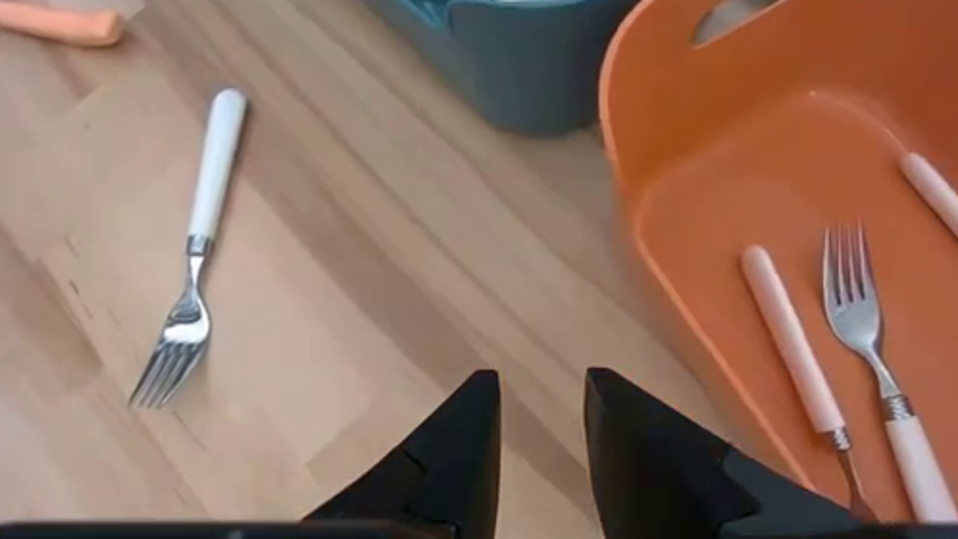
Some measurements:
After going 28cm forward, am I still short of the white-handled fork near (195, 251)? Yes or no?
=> no
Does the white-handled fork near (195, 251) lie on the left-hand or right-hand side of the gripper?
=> To bring the tool in line with the white-handled fork near (195, 251), nudge it left.
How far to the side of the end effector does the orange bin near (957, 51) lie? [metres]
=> Taken left-right from the claw, the orange bin near (957, 51) is located 0.187m right.
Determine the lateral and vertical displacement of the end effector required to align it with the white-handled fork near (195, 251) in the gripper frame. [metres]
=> In the gripper's own frame, pointing the fingers straight at the white-handled fork near (195, 251) calls for a shift of 0.157m left and 0.039m down.
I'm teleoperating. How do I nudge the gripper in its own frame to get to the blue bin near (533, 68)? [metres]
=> The TCP reaches the blue bin near (533, 68) after a tool-frame translation of 0.007m right, 0.048m up and 0.163m forward.
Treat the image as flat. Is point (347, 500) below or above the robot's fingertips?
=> In the image, point (347, 500) is below the robot's fingertips.
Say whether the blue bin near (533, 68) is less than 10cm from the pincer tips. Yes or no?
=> no
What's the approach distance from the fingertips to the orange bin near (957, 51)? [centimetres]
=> Looking down the gripper's axis, the fingertips are behind the orange bin near (957, 51) by 18.4cm.
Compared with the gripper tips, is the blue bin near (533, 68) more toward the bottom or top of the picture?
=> The blue bin near (533, 68) is nearer the top of the picture than the gripper tips.
